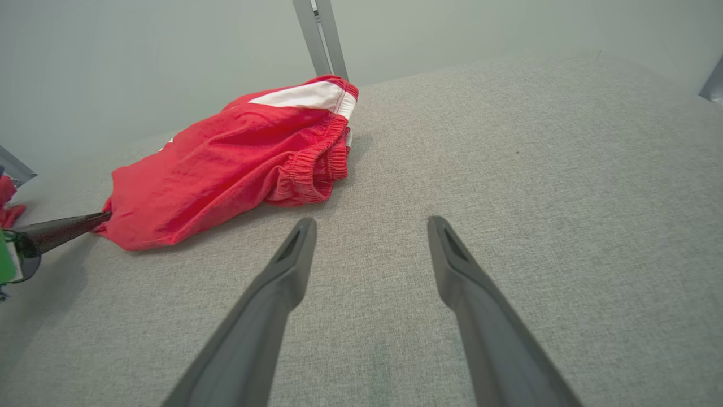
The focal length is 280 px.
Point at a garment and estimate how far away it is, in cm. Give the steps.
Pixel: (226, 164)
Edge pixels: (214, 115), (242, 212)
Size in pixels = √((242 - 214)² + (212 - 115)²) = 101 px
Actual size ≈ 9.2 cm
Depth = focal length × actual size / size in pixels = 280 × 9.2 / 101 = 25.5 cm
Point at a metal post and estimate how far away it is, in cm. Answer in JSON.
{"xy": [314, 35], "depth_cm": 63.6}
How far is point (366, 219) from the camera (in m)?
0.233
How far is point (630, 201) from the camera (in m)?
0.202
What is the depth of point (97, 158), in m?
0.445
